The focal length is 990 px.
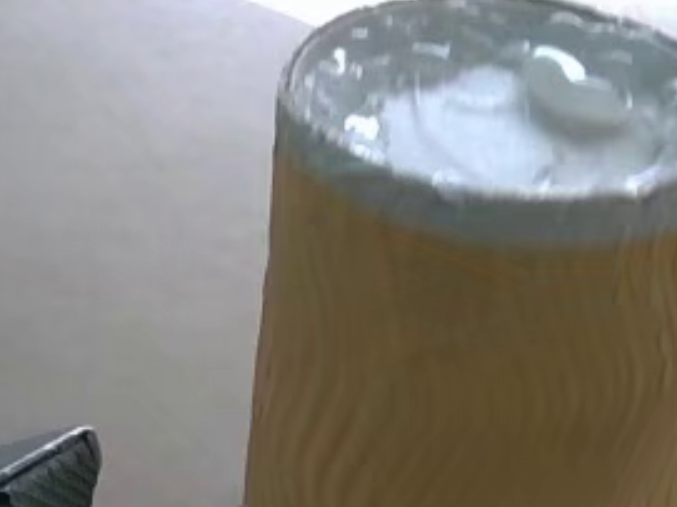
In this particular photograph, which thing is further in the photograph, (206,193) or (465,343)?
(206,193)

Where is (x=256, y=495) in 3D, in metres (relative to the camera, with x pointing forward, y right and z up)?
(0.142, -0.012, -0.035)

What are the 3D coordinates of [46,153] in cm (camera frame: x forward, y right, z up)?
(25.8, -7.5, 2.5)

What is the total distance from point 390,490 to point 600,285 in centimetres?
3.6

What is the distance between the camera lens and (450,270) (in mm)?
105

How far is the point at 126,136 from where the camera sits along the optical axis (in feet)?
0.867

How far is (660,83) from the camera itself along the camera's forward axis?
0.414 feet

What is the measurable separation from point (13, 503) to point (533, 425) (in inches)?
2.31

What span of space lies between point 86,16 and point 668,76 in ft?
0.777

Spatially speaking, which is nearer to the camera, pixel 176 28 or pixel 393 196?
pixel 393 196

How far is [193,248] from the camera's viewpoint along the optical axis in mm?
225

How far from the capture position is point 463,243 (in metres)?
0.104

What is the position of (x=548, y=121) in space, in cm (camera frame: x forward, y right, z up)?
(11.9, 2.5, 1.6)

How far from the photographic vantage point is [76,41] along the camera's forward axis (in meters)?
0.308

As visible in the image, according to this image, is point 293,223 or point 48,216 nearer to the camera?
point 293,223

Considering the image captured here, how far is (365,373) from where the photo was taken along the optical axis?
11.5cm

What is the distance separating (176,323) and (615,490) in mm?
109

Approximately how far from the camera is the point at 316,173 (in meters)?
0.112

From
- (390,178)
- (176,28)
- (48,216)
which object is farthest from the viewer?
(176,28)

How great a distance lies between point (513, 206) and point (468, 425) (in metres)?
0.027

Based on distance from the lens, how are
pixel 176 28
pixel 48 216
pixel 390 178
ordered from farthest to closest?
pixel 176 28 → pixel 48 216 → pixel 390 178

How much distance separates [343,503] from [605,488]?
33 mm

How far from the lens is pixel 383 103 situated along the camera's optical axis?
4.66 inches
